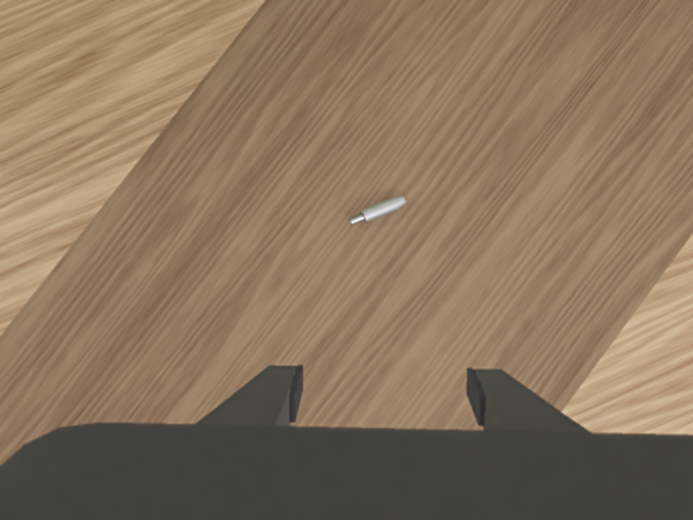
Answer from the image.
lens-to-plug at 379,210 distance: 45.5 centimeters
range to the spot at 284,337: 46.0 centimeters
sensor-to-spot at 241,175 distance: 46.5 centimeters
